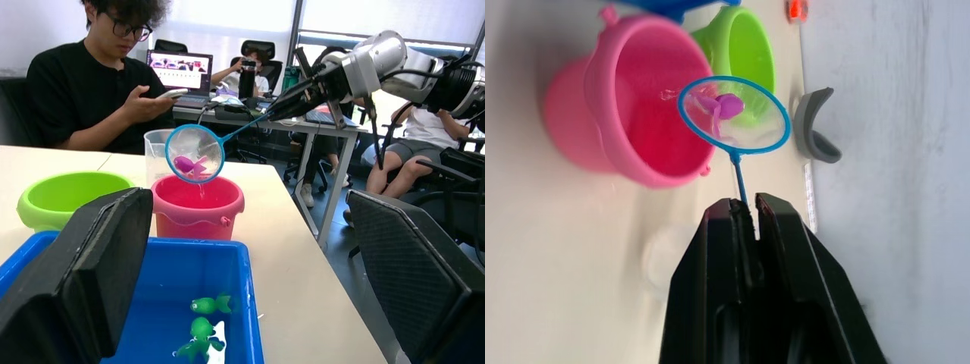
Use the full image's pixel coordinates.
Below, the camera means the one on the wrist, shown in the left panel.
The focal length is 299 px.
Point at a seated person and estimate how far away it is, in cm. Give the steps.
Location: (99, 84)
Endpoints: (26, 77), (159, 77)
Apparent size = 159 - 26 = 133 px
True size ≈ 41.0 cm
Depth = focal length * true size / apparent size = 299 * 41.0 / 133 = 92.2 cm
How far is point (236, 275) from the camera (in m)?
0.259
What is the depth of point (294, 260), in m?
0.413
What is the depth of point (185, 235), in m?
0.328
